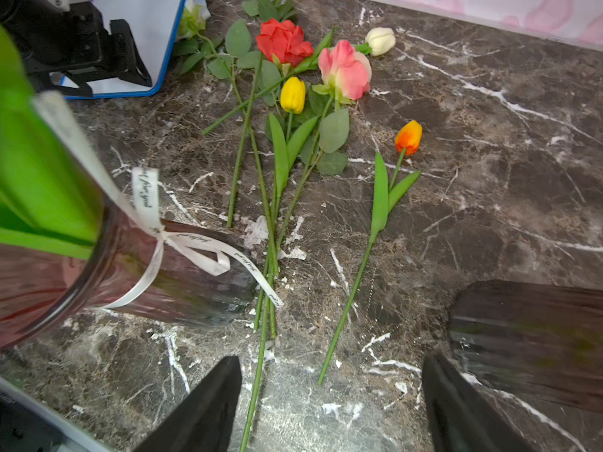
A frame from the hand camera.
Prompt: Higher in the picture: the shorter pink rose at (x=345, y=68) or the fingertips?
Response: the shorter pink rose at (x=345, y=68)

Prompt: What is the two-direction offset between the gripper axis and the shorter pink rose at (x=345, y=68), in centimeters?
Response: 2 to the right, 11 up

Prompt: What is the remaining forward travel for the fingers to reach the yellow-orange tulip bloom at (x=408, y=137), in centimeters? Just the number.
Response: 29

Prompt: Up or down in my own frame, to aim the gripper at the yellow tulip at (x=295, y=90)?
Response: up

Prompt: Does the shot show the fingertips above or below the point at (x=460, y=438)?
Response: above

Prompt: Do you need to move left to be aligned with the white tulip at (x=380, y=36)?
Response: no

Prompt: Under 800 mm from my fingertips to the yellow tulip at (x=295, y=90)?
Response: yes

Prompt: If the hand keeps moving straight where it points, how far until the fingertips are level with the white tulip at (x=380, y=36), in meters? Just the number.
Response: 0.41

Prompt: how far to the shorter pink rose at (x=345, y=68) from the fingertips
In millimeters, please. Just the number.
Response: 365

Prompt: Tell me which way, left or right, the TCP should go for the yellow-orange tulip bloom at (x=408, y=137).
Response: right

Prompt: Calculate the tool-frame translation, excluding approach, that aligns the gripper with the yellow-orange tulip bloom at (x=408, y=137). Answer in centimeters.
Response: 11 to the right, 4 up

